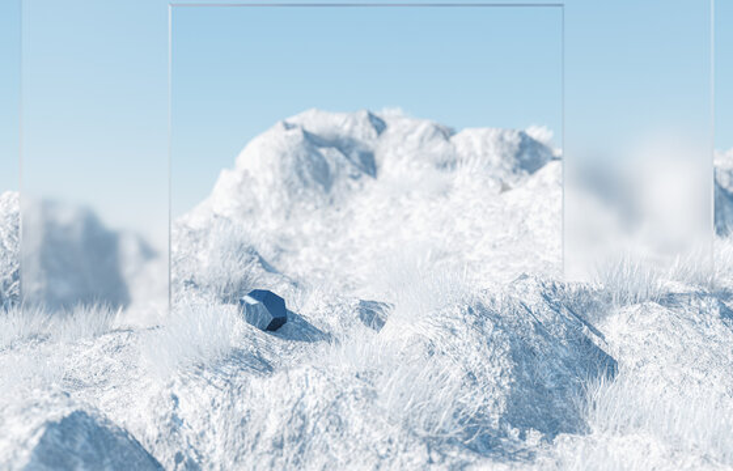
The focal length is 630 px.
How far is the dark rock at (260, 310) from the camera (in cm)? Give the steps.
Edges: (240, 310), (287, 310)
True size ≈ 21.7 cm
Apparent size = 287 - 240 = 47 px
Distance = focal length · true size / apparent size = 630 · 21.7 / 47 = 290.9 cm
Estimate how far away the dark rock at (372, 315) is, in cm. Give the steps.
Edges: (357, 308), (392, 308)
True size ≈ 18.5 cm
Apparent size = 392 - 357 = 35 px
Distance = focal length · true size / apparent size = 630 · 18.5 / 35 = 333.0 cm
